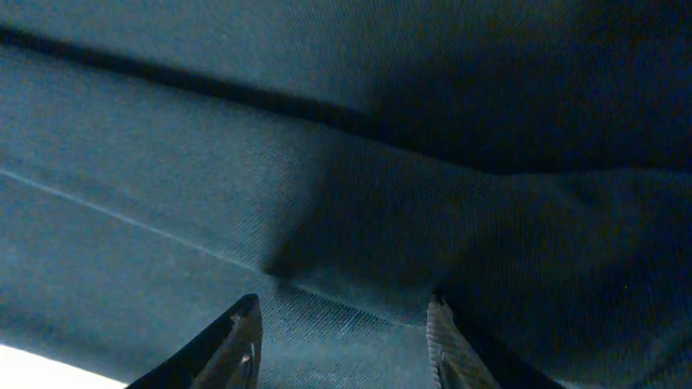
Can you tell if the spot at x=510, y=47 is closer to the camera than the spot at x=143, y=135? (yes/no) Yes
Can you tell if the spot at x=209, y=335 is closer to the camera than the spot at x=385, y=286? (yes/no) Yes
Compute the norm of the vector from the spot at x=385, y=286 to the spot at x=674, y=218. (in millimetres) 70
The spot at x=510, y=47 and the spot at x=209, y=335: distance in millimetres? 91
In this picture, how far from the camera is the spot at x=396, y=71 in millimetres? 86
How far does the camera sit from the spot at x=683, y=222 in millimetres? 80
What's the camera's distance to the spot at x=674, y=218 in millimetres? 80
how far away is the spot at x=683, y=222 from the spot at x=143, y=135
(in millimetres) 140
